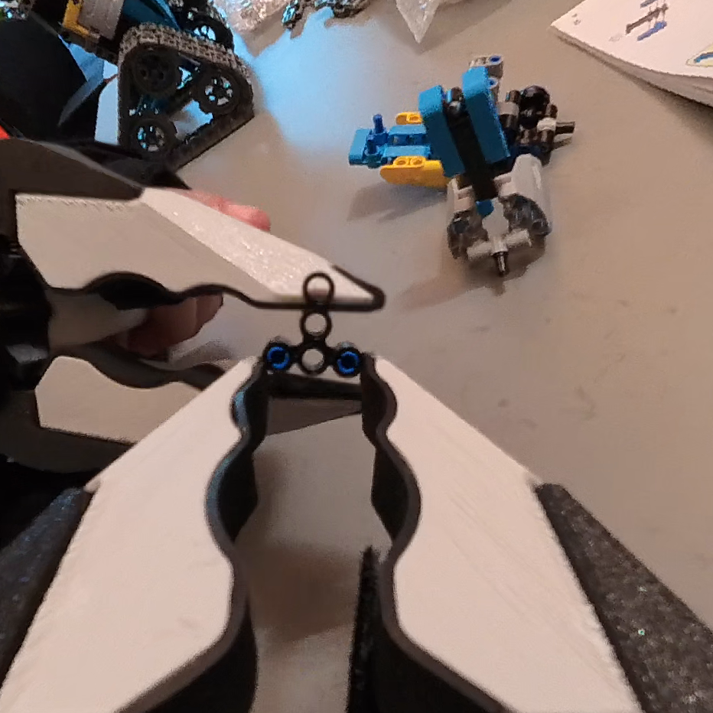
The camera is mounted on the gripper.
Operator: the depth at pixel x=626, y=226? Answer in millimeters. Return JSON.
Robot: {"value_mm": 254}
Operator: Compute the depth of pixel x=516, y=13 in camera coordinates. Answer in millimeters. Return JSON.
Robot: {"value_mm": 394}
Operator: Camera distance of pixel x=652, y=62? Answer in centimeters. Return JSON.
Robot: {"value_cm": 29.8}
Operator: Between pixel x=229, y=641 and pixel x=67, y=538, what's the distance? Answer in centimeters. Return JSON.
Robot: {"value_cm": 3.0}
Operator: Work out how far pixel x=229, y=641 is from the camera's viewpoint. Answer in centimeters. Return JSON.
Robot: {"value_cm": 6.6}
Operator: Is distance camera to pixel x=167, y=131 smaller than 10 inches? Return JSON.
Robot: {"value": false}
